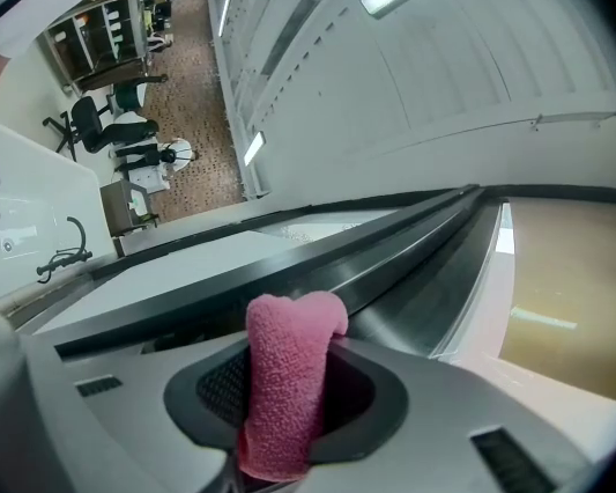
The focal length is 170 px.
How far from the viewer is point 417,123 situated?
89.4 cm

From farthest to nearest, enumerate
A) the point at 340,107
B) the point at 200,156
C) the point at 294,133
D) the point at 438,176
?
the point at 200,156 > the point at 294,133 > the point at 340,107 > the point at 438,176

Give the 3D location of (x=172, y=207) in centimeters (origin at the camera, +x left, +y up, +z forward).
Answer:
(259.4, 75.0, 272.2)

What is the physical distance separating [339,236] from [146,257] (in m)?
1.763

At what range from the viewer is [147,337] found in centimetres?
9.9

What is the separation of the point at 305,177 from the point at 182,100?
11.222ft

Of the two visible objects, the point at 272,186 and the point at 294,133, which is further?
the point at 272,186

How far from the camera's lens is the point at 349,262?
7.34 inches

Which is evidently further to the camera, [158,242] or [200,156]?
[200,156]

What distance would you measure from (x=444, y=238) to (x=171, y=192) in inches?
152.12

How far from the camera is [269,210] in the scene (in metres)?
2.577

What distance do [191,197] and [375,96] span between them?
3.372 m

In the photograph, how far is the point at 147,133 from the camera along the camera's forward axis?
110.8 cm

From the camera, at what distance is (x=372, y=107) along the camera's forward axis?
110.2 cm

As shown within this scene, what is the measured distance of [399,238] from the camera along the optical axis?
0.221m

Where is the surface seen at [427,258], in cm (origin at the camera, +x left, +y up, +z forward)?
(-16.4, -1.7, 21.9)

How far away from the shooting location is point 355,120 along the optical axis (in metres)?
1.281

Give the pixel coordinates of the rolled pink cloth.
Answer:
(289, 381)
